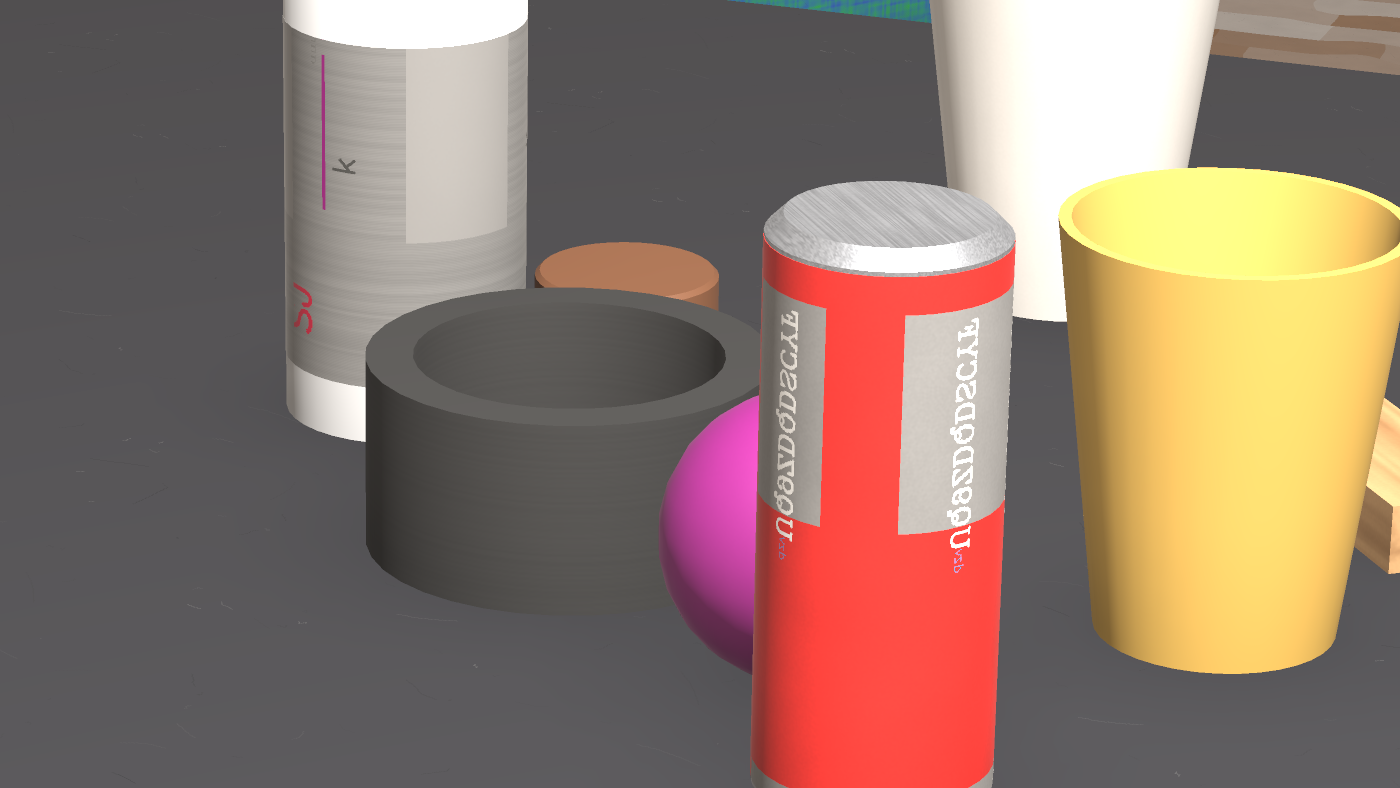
1. What's farther from the viewpoint: the point at [482, 64] or the can at pixel [880, 488]? Tell me briefly.
The point at [482, 64], by depth.
2. Roughly how far is the point at [991, 416] from the point at [251, 543] in the actual scene? Tell me briefly.
roughly 0.25 m
3. Is the cup at pixel [1226, 405] at less than 0.49 m from the camera? True or false?
false
4. Between the can at pixel [880, 488] and the cup at pixel [1226, 405], how far is it? Tell me briefly.
Best guess: 0.12 m.
5. Please give distance of the point at [1055, 359] from the point at [458, 194]. Tell me briefly.
approx 0.19 m
